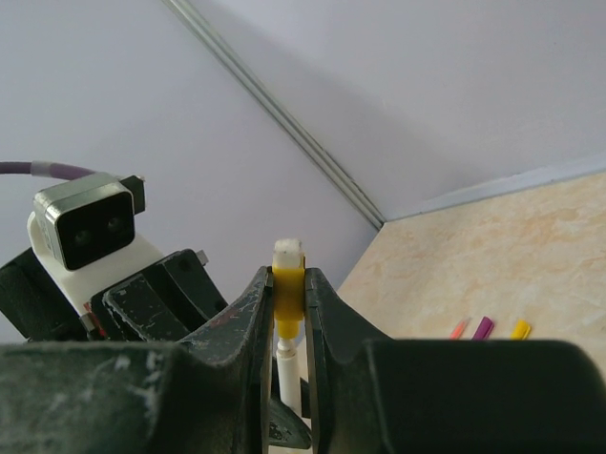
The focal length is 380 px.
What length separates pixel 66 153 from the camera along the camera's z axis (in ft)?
2.370

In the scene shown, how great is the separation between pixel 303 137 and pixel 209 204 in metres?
0.295

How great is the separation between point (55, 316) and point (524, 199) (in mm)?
645

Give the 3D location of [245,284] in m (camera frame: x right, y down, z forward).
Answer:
(-0.129, 0.130, 0.840)

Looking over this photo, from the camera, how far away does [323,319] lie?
96 mm

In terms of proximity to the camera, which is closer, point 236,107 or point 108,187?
point 108,187

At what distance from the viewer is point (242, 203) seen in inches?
34.07

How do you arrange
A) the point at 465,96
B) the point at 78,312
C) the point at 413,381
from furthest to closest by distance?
the point at 465,96, the point at 78,312, the point at 413,381

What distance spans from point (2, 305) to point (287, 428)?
22.3cm

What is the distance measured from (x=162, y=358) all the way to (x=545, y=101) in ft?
2.170

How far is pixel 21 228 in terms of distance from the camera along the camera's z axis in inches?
26.00

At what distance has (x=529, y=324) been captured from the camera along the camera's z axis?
422mm

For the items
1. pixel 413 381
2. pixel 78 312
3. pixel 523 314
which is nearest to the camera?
pixel 413 381

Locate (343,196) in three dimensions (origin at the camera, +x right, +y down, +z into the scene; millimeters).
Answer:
(105, -82, 986)

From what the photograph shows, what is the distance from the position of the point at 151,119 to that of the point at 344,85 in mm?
417

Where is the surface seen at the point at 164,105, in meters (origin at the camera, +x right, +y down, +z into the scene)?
(-0.304, -0.268, 0.819)

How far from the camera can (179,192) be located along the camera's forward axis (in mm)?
807

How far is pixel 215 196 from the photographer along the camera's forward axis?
83.9 cm

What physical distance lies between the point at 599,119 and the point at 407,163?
0.350 metres

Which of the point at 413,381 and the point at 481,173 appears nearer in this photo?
the point at 413,381

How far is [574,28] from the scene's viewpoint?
46.3cm

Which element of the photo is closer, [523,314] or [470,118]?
[523,314]

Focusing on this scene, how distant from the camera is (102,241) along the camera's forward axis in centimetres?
20.7
